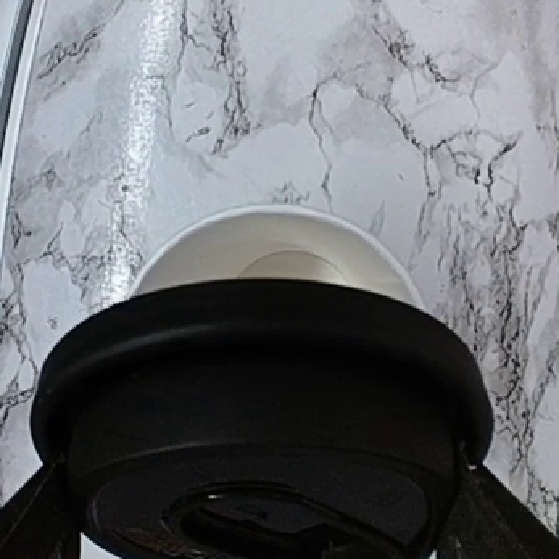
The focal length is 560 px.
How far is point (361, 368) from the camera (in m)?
0.07
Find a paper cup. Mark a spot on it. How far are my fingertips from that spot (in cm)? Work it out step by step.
Where the fingertips would meet: at (257, 493), depth ≈ 9.4 cm
Paper cup: at (261, 240), depth ≈ 25.5 cm
Ahead = object depth - fingertip depth = 25.5 - 9.4 = 16.1 cm
Right of the fingertips ≈ 0.4 cm
Down from the fingertips ≈ -3.9 cm
Total distance = √(ahead² + right² + down²) = √(16.1² + 0.4² + (-3.9)²) = 16.6 cm
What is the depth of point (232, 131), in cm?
26.1
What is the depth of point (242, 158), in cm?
26.0
